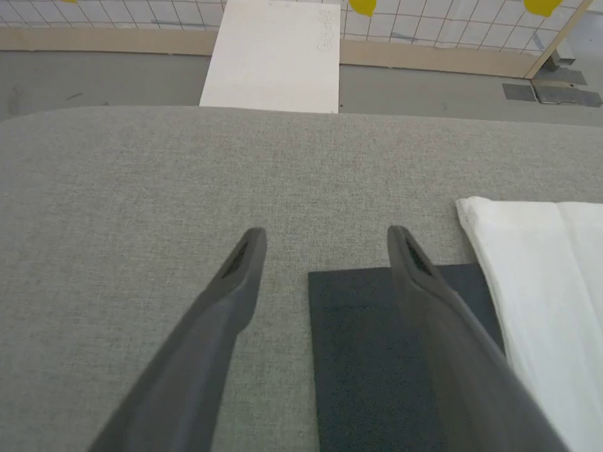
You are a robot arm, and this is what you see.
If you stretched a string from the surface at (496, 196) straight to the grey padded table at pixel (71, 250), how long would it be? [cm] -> 23.3
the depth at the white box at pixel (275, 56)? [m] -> 0.490
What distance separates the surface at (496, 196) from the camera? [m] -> 0.168
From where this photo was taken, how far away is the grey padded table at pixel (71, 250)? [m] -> 0.168
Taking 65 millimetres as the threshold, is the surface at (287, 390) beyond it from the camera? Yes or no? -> Yes
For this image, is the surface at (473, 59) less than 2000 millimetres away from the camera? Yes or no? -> Yes
